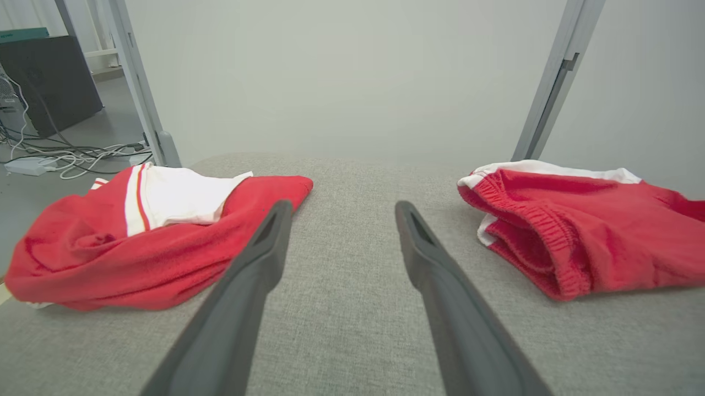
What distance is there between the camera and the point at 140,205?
0.240m

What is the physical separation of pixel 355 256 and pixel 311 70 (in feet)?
1.755

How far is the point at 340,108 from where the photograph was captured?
66.2 centimetres

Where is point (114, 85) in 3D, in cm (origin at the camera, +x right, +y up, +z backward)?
(-200.0, 90.5, -220.3)

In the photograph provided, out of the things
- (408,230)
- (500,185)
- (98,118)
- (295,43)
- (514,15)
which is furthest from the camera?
(98,118)

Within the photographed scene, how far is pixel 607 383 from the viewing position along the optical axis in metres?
0.143

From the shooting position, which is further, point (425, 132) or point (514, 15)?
point (425, 132)

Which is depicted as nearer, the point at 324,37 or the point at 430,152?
the point at 324,37

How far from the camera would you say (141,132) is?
1.379m

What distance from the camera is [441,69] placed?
576mm

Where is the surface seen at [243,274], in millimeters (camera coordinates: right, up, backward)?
(-28, -22, -70)

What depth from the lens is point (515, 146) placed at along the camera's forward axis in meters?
0.631

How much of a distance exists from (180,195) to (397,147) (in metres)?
0.529

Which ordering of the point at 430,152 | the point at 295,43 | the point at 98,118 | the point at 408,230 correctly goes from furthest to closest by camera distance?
the point at 98,118
the point at 430,152
the point at 295,43
the point at 408,230

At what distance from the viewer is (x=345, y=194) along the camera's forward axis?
306 mm

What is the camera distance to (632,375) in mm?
145

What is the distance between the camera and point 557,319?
176mm

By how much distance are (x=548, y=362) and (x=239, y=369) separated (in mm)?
181

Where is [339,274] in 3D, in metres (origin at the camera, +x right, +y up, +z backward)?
(-0.009, -0.064, -0.209)

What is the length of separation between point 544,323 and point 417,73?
1.775 feet

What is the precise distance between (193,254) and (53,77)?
1.949m

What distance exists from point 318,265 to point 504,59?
57.9 centimetres

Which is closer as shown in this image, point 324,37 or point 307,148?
point 324,37
